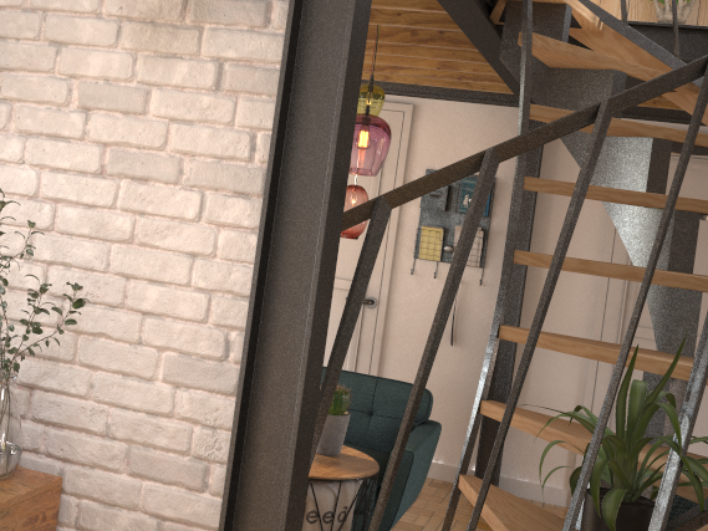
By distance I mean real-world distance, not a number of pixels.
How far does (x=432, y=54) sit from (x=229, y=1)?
121 inches

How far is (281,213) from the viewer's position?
2274 mm

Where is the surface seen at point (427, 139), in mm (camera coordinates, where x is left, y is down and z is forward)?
(-462, -797, 7022)

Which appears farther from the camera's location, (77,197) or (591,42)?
(591,42)

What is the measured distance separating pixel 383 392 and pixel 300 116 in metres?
3.52

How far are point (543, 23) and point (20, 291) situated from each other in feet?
7.38

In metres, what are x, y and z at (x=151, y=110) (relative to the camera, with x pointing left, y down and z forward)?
(0.45, -0.34, 2.38)

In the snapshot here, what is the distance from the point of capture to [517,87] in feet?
19.1

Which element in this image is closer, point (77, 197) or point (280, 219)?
point (280, 219)

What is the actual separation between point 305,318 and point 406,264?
483cm

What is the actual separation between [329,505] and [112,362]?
6.57 ft

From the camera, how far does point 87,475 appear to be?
96.0 inches

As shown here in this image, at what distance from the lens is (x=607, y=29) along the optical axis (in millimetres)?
4392

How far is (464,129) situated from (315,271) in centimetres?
490

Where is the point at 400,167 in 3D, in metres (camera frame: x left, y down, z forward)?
(-0.29, -0.63, 7.04)

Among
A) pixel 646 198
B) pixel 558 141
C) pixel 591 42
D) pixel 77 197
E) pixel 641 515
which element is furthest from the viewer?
pixel 558 141

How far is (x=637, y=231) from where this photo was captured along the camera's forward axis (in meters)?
3.68

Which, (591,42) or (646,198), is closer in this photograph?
(646,198)

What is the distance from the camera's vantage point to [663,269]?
3.51 meters

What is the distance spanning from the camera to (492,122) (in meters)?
6.93

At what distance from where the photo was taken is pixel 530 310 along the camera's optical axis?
6905 millimetres

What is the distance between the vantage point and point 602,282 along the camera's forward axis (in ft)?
22.2

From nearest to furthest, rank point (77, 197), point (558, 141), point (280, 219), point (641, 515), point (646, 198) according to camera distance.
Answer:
1. point (280, 219)
2. point (77, 197)
3. point (641, 515)
4. point (646, 198)
5. point (558, 141)
